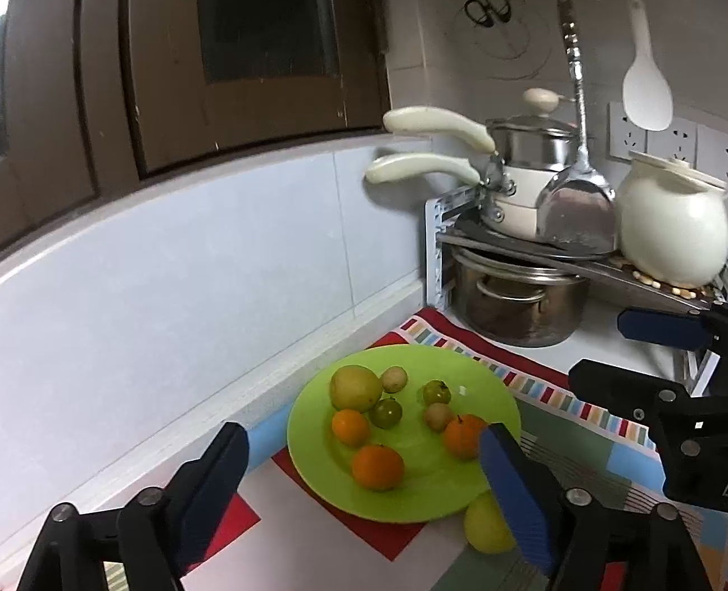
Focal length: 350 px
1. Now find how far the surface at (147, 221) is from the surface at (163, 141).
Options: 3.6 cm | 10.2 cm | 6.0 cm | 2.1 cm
10.2 cm
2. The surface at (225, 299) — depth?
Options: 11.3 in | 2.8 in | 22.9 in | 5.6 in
11.3 in
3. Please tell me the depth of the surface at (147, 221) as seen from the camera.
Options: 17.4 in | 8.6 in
8.6 in
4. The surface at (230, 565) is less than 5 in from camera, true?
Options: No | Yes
No
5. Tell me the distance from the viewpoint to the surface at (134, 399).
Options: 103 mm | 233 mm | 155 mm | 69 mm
233 mm
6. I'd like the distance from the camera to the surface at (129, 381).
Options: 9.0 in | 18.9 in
9.0 in
